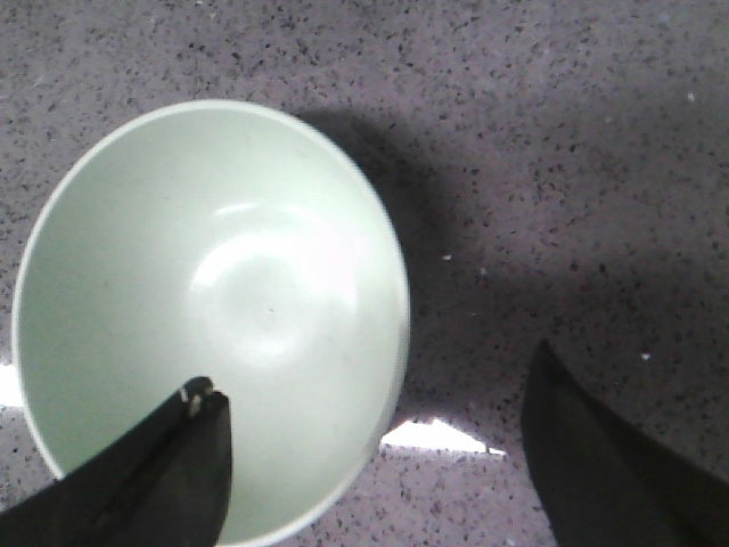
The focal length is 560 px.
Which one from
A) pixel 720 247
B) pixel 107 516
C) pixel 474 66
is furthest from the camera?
pixel 474 66

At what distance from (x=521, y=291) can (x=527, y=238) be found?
19 mm

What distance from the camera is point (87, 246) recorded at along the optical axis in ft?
0.666

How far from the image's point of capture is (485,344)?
0.203 m

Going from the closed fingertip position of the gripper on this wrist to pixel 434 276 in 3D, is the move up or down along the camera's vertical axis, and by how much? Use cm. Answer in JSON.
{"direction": "up", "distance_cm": 2.6}

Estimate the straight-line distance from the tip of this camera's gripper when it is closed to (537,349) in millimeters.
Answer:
97

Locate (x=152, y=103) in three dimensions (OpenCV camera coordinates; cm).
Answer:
(-9.3, -7.0, 25.0)

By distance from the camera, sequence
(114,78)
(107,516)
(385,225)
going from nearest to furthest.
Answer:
(107,516) < (385,225) < (114,78)

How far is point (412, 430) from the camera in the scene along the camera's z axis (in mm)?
207

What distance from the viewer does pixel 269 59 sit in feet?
0.777

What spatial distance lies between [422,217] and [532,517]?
11.2 centimetres

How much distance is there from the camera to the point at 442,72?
0.216m

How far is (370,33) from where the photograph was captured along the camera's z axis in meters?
0.226

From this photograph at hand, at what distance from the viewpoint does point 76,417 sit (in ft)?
0.641

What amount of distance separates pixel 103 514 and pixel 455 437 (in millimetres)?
153

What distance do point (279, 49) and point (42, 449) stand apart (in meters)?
0.173

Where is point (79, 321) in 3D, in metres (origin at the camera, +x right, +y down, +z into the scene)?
(-0.103, 0.022, 0.206)

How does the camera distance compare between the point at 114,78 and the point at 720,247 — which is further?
the point at 114,78

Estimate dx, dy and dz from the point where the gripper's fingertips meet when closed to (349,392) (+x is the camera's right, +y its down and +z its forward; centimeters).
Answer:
(-0.7, 1.7, 9.1)

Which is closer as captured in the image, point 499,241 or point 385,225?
point 385,225

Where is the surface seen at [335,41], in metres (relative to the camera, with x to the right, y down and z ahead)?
(-0.010, -0.089, 0.230)

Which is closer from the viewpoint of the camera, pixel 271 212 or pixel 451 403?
pixel 451 403

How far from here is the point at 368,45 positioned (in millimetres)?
226

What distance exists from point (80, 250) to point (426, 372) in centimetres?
13.2

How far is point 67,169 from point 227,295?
0.100m

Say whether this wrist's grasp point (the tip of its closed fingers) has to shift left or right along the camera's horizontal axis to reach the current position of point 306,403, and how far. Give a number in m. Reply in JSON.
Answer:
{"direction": "left", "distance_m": 0.024}

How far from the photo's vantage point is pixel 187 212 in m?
0.218
